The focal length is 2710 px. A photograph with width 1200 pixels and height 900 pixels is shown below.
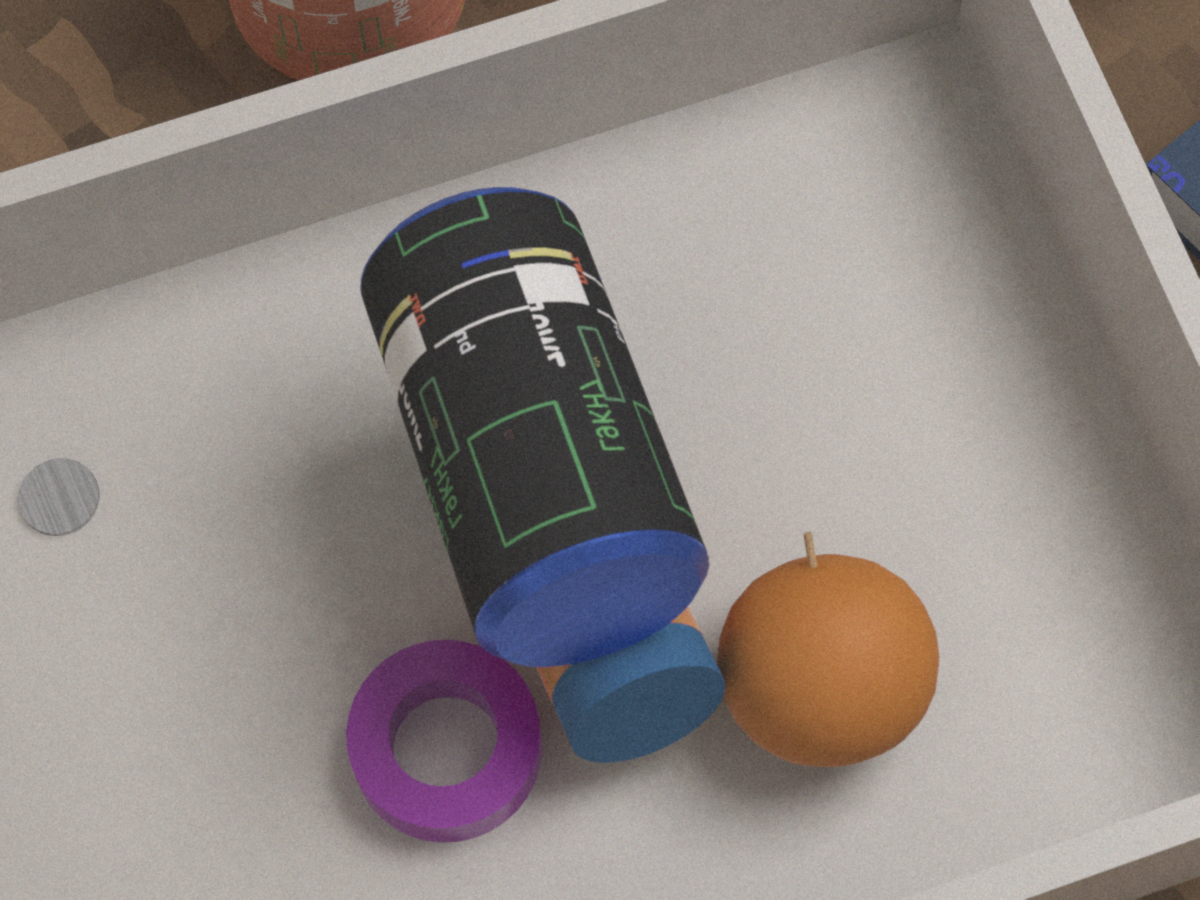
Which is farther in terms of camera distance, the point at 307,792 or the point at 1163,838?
the point at 307,792

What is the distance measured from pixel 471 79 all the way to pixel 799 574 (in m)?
0.183

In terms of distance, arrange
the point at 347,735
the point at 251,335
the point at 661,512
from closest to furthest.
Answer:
the point at 661,512
the point at 347,735
the point at 251,335

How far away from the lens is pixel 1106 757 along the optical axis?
809mm

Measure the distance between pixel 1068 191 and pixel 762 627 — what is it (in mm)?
181

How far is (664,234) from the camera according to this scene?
87.2 centimetres

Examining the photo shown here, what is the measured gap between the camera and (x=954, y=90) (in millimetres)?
890

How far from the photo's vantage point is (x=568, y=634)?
2.401ft

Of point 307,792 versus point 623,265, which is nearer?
point 307,792

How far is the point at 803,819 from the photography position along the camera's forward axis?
2.636 feet

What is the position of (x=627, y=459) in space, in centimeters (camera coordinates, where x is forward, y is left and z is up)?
(71.6, -0.7, -0.3)

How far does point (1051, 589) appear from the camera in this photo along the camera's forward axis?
828 mm

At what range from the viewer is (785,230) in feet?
2.861

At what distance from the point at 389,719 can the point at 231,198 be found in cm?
17.1

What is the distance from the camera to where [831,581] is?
76.9 centimetres

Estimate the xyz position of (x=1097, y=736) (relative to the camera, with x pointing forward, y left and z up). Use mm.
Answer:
(812, -149, -86)

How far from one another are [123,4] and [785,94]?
8.79 inches
